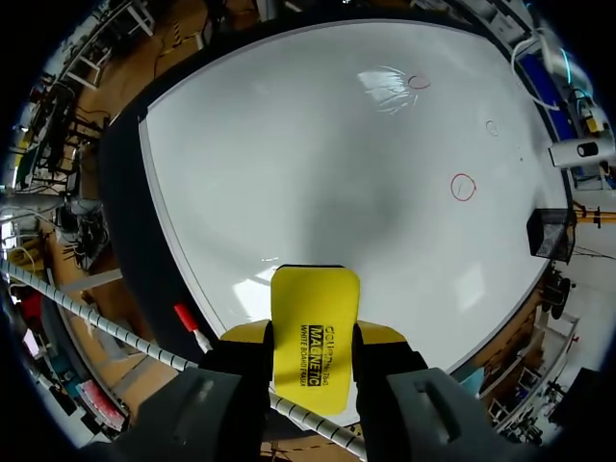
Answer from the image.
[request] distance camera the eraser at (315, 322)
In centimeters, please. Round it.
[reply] 10 cm.
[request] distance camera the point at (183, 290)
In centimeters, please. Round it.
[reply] 20 cm.
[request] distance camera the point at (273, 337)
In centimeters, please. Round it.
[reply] 10 cm.
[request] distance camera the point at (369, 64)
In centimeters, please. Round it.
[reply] 19 cm.
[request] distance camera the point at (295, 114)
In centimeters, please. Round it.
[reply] 19 cm.
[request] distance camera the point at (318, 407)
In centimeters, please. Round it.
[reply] 9 cm.
